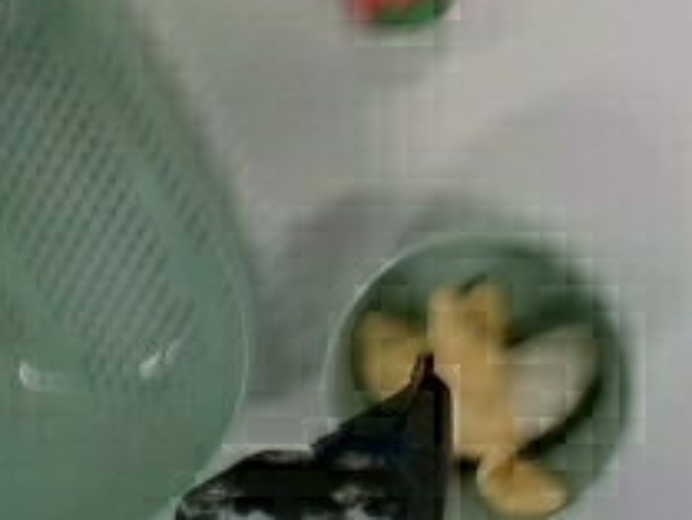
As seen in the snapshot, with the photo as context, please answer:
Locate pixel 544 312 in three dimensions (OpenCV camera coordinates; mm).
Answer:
(84, 23, 430)

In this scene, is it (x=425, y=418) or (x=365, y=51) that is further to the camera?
(x=365, y=51)

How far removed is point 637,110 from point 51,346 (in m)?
0.268

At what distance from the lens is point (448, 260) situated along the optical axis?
17.23 inches

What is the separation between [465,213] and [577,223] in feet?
0.163

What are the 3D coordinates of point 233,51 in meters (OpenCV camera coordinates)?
(-0.050, -0.093, 0.464)

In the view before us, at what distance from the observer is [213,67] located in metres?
0.464

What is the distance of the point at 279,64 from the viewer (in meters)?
0.462

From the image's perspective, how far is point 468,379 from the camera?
1.394 feet

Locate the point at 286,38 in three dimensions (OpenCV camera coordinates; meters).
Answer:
(-0.026, -0.100, 0.462)

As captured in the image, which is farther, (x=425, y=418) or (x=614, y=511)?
(x=614, y=511)

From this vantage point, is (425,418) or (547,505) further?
(547,505)

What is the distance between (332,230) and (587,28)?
14.5 cm

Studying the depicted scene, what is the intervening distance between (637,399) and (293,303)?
15.5cm

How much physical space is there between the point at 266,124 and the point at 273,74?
2.3cm

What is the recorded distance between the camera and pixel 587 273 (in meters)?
0.432

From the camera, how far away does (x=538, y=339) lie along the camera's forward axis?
42.7cm

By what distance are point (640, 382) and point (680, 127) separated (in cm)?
11.3

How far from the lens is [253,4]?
18.31 inches

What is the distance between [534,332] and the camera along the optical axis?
1.410 ft

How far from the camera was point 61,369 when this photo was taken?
1.466 ft
